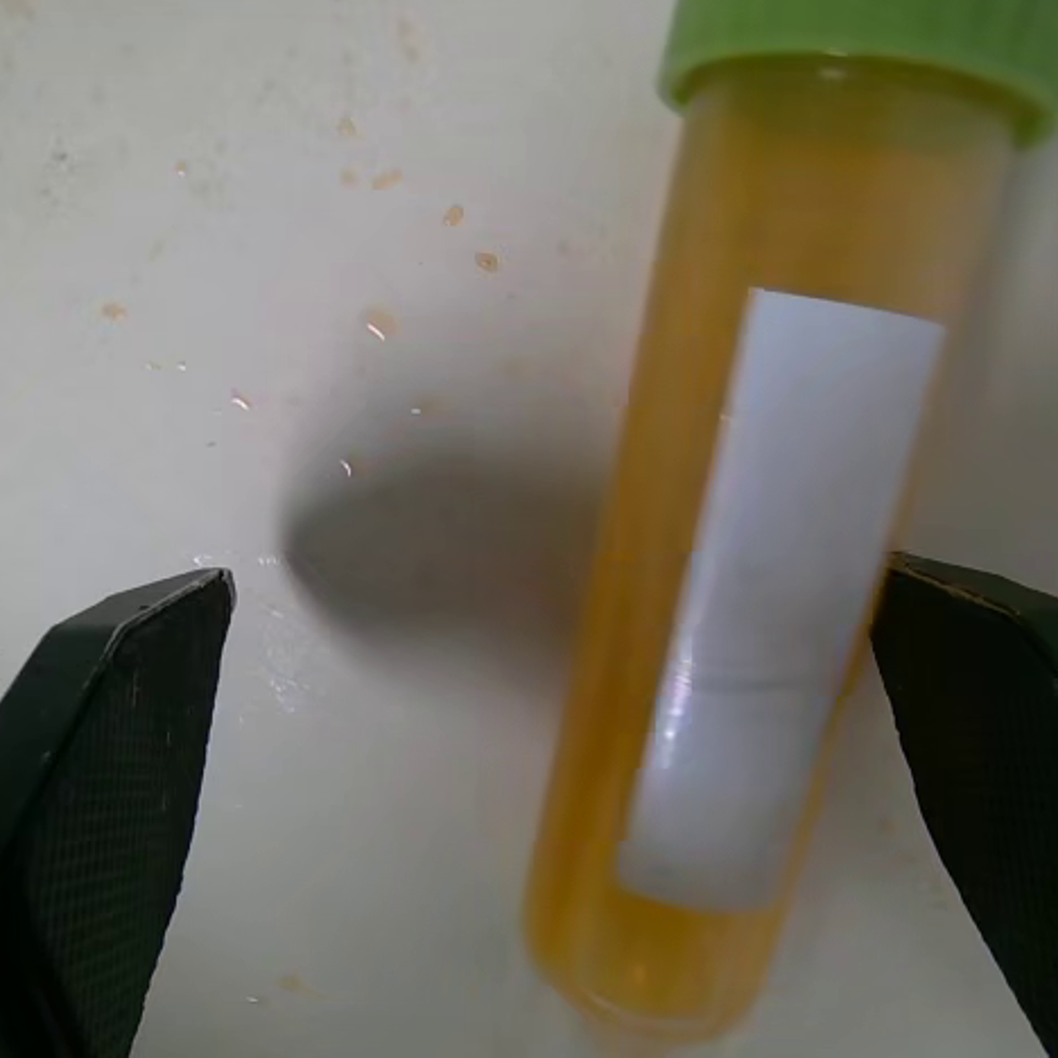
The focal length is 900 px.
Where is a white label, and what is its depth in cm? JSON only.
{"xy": [828, 389], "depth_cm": 7.4}
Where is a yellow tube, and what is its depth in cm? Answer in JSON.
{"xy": [833, 177], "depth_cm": 7.2}
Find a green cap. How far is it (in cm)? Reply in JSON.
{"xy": [1004, 30], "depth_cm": 6.9}
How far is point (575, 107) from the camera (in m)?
0.099
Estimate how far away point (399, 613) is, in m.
0.113
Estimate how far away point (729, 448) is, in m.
0.079
